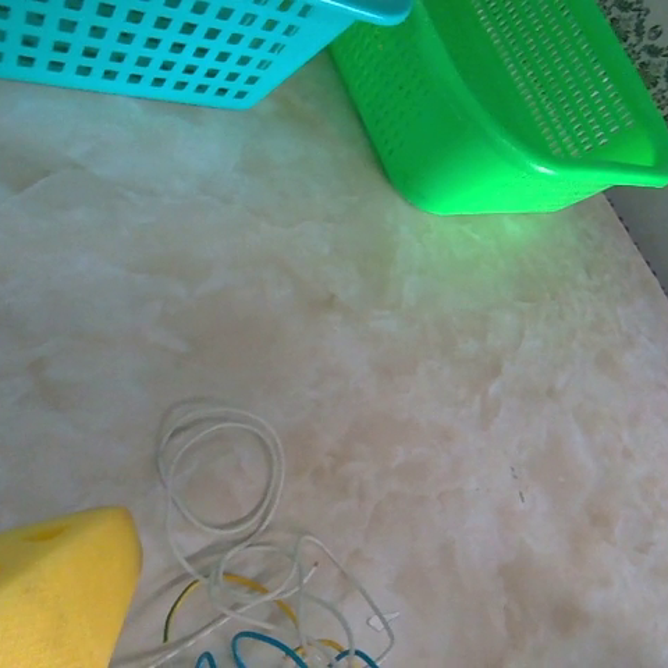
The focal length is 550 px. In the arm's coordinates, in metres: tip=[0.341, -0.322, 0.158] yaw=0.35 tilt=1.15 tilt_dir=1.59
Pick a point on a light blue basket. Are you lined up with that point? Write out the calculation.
Light blue basket: pixel (195, 52)
Spot straight below the gripper: (170, 615)
Gap right in the image ≈ -0.058 m (measured parallel to the ground, though from here the point appears right of the landing spot)
Gap up in the image ≈ 0.220 m
Image right, in the arm's axes = (cos(yaw), sin(yaw)) = (cos(0.35), sin(0.35)) = (0.939, 0.343)
Image up, in the arm's axes = (-sin(yaw), cos(yaw)) = (-0.343, 0.939)
Move = gap right * image right + gap up * image up = -0.058 * (0.939, 0.343) + 0.220 * (-0.343, 0.939) = (-0.130, 0.187) m
Target = tip + move = (0.341, -0.322) + (-0.130, 0.187) = (0.211, -0.135) m
Distance to move = sqrt((-0.130)^2 + 0.187^2) = 0.228 m
Lined up (within 0.02 m)? 0.228 >= 0.02, so no
